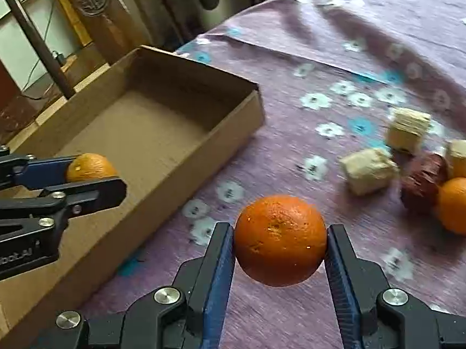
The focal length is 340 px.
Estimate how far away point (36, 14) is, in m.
1.49
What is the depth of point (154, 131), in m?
0.31
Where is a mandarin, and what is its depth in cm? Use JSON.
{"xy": [280, 235], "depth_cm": 10.4}
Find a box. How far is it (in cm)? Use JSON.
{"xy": [167, 117], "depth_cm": 31.5}
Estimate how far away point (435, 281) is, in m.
0.17
